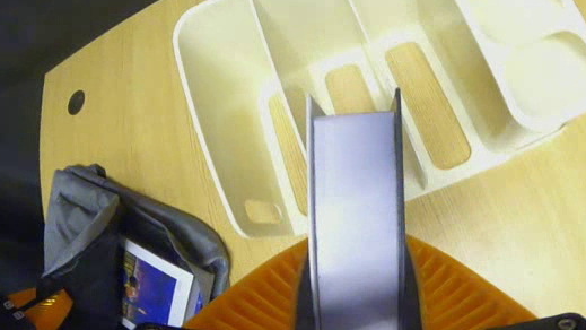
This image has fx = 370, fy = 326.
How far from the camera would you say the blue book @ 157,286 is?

42.8 cm.

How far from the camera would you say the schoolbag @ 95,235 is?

38.0 cm.

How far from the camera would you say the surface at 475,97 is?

31.5 cm.

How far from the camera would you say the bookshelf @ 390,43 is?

40.9 cm.

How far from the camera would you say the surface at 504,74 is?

23.3 cm.

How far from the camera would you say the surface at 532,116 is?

22.3 cm.

